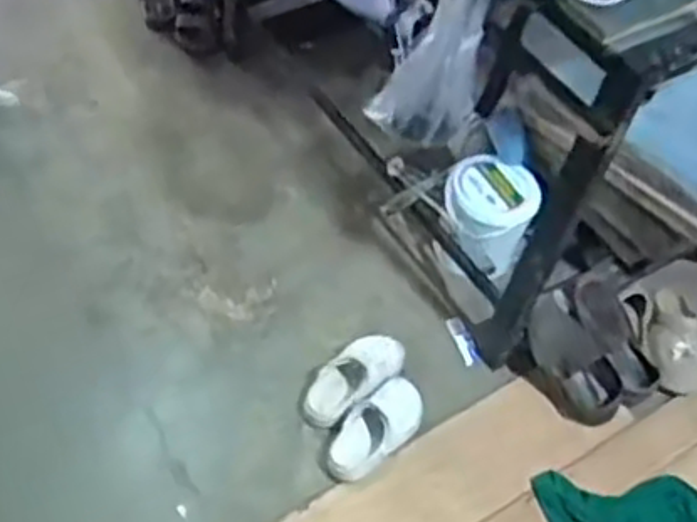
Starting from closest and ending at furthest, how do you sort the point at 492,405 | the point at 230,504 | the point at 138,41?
the point at 230,504 < the point at 492,405 < the point at 138,41

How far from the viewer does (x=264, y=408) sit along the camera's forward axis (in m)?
1.870

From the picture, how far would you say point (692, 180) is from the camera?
214.1 cm

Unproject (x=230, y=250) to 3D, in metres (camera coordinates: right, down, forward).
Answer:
(-0.261, -0.019, 2.089)

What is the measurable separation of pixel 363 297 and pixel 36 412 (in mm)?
735

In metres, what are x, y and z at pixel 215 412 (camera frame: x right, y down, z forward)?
(-0.265, 0.302, 1.860)

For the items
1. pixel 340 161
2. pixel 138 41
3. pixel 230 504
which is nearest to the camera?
pixel 230 504

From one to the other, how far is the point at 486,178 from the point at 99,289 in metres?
0.879

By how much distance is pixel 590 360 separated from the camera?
6.309 ft

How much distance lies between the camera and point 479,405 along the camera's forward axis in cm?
194.7

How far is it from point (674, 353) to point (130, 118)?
1.352 meters

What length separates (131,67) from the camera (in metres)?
2.493

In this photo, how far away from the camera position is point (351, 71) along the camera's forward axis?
258.0 centimetres

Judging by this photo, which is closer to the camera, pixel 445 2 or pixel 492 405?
pixel 445 2

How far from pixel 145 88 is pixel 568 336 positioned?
121.4 centimetres

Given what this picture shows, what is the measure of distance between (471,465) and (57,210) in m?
1.091

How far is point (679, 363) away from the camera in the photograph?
1940 millimetres

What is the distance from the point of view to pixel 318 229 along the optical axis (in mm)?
2180

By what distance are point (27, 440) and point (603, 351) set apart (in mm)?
1182

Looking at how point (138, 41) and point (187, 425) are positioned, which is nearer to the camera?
point (187, 425)

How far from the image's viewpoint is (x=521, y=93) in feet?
6.475

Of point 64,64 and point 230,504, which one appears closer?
point 230,504

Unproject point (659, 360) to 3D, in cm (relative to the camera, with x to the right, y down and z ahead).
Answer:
(62.4, 20.4, 194.9)
